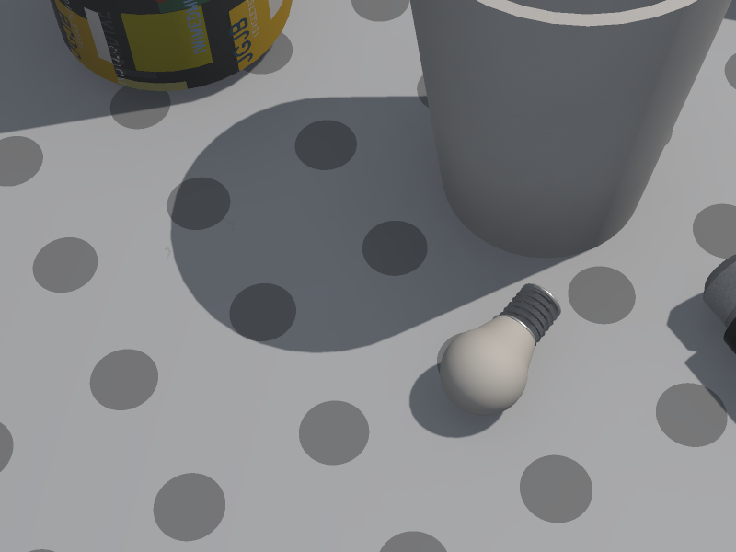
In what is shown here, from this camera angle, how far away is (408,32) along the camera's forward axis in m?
0.405

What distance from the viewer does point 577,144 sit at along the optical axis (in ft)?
1.016

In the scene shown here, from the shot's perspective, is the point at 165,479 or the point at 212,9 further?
the point at 212,9

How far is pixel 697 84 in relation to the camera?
1.284 feet

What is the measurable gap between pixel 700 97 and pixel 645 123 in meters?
0.087

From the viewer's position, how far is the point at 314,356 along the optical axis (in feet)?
1.149

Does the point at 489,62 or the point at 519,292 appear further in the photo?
the point at 519,292

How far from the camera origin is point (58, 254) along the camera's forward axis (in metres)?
0.369

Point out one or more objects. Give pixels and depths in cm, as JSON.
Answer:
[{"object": "bulb", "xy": [498, 354], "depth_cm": 32.5}]

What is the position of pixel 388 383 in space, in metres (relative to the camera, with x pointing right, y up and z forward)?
(0.005, -0.027, 0.346)

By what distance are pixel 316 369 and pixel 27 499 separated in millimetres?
77

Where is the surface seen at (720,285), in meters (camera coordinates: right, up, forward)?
(0.086, -0.002, 0.337)

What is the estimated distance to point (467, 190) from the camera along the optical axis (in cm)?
34.9

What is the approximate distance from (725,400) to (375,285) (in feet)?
0.305

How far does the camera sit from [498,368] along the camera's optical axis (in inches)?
12.76

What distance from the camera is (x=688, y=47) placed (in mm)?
288

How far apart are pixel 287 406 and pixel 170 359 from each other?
3.3 cm

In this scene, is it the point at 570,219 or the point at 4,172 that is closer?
the point at 570,219
